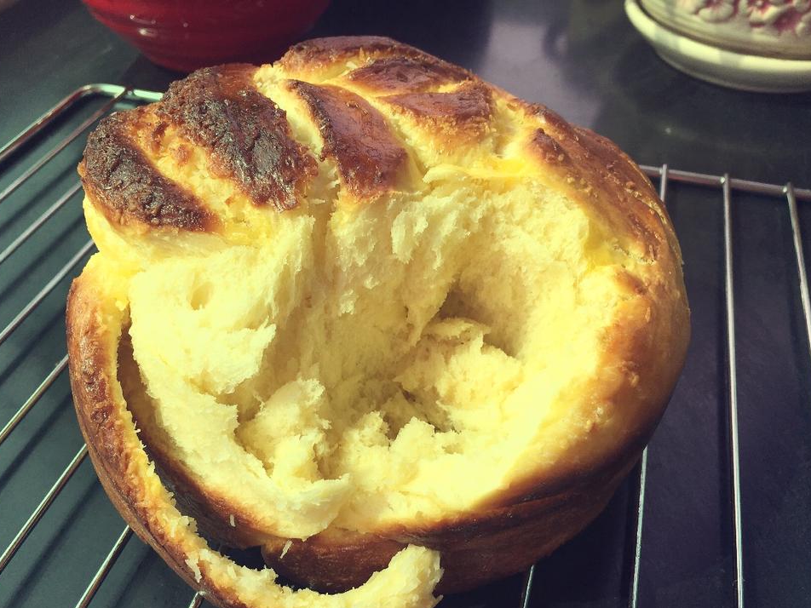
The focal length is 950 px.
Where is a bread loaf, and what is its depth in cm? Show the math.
Location: (367, 331)
Edges: (68, 341), (684, 322)
Span in the image = √((684 - 68)² + (341 - 322)²) = 616 px
Physical span ≈ 18.0 cm
Distance = focal length · physical span / span in the image = 950 · 18.0 / 616 = 27.8 cm
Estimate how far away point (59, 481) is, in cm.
32.3
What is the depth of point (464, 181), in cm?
28.9
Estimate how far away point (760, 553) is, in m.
0.315
